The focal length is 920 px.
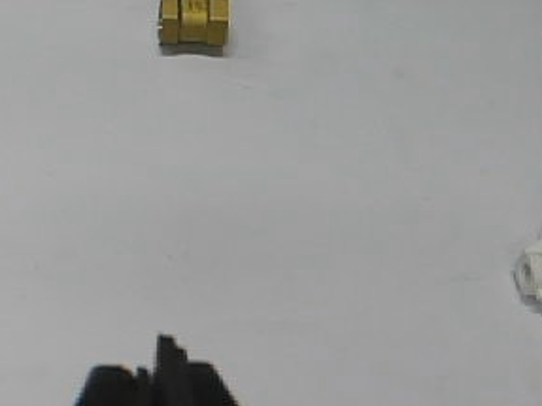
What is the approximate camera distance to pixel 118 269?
38.4cm

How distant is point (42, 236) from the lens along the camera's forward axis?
1.272 feet

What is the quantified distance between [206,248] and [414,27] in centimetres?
19.0

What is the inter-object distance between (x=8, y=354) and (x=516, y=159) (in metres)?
0.255

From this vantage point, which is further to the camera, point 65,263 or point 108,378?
point 65,263

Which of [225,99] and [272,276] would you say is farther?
[225,99]

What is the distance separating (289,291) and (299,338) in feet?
0.074

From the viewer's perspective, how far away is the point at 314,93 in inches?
18.44

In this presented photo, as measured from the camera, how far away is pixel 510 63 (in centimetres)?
50.4

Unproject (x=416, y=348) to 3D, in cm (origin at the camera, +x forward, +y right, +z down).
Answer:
(38.5, 5.8, 5.9)

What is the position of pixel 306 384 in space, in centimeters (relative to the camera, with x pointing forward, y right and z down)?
(36.6, 1.4, 7.1)

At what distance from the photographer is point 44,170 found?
1.346 ft

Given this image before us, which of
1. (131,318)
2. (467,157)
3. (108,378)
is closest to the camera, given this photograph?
(108,378)

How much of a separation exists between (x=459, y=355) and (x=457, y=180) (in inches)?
3.74

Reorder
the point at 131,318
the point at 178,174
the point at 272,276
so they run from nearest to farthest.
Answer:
the point at 131,318 → the point at 272,276 → the point at 178,174

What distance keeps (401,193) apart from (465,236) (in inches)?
1.35

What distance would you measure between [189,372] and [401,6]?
0.429 m

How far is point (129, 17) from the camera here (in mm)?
483

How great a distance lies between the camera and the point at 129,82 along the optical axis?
17.88 inches

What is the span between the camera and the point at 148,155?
42.6 centimetres

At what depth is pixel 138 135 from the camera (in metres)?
0.433

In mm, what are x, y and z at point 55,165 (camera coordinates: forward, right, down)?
(414, -98, -17)

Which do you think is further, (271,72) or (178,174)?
(271,72)
